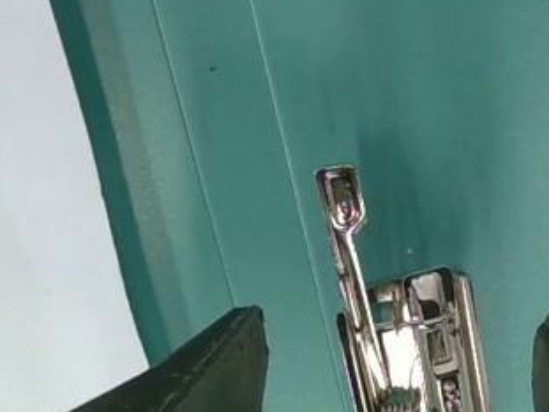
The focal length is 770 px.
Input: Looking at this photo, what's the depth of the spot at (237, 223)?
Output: 18.5 cm
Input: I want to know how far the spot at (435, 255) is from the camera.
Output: 17.9 cm
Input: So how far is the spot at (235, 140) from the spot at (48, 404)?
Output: 8.5 cm
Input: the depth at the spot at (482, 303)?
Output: 18.1 cm
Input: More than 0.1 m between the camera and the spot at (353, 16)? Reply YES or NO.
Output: YES
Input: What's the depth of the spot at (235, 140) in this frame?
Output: 18.0 cm
